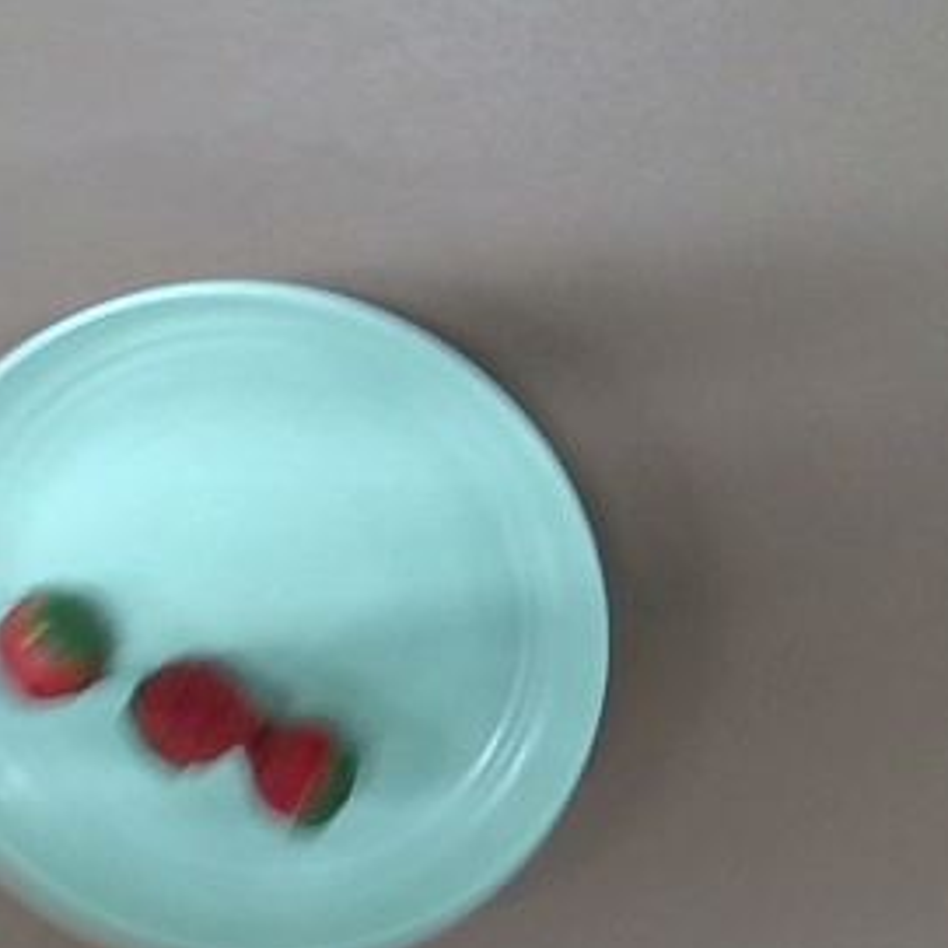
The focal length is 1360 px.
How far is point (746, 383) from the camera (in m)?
0.361
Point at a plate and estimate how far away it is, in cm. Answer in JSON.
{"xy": [292, 491], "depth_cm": 37.8}
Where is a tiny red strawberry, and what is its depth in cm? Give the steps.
Position in the image: (50, 641)
Edge pixels: (52, 589), (52, 697)
Size in pixels = 697 - 589 = 108 px
Real size ~ 3.1 cm
Distance from the camera = focal length * real size / size in pixels = 1360 * 3.1 / 108 = 39.0 cm
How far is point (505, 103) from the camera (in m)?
0.343
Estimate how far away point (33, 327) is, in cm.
37.4
